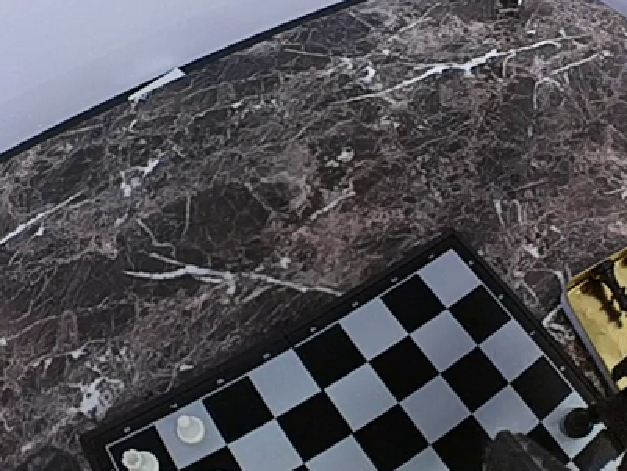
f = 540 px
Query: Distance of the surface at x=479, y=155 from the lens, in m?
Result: 0.430 m
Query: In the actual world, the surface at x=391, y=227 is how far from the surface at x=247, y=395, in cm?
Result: 16.1 cm
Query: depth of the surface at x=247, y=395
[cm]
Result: 30.5 cm
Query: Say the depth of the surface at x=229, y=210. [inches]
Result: 15.6 in
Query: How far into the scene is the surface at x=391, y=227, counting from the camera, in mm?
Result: 390 mm
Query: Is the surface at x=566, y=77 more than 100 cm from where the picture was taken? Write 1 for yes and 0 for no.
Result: 0
